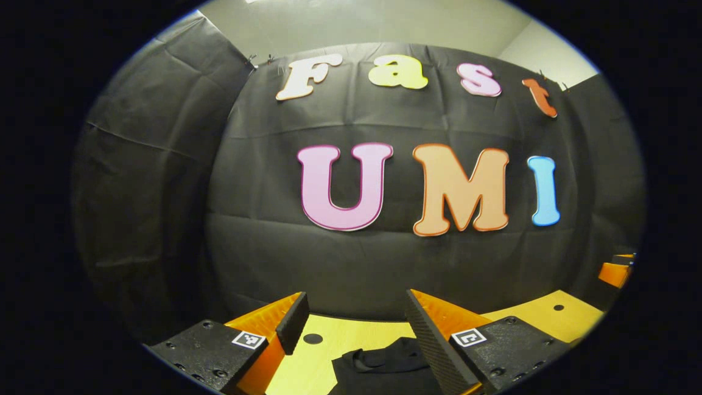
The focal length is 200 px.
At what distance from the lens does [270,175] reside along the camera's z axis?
0.628 meters

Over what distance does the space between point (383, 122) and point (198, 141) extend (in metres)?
0.693

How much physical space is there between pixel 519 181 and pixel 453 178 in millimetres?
256

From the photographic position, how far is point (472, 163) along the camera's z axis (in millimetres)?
488

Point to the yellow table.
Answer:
[307, 375]

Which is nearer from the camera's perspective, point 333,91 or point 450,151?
point 450,151

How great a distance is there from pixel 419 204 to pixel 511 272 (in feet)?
1.439

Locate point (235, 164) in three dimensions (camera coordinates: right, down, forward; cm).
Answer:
(-45.9, -15.0, 65.7)

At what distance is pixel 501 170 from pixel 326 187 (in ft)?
1.835

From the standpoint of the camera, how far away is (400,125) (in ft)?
1.813

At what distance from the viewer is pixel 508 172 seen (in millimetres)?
459

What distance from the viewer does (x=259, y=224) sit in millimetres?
599

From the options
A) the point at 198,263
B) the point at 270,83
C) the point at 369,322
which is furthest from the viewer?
the point at 270,83

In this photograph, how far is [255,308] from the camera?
0.569 metres

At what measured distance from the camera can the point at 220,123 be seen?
651 mm

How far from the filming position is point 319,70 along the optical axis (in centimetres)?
66.5

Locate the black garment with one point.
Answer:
(387, 382)

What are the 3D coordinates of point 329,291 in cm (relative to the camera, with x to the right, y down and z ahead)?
(-6.9, 33.4, 53.9)

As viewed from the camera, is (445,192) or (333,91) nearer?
(445,192)
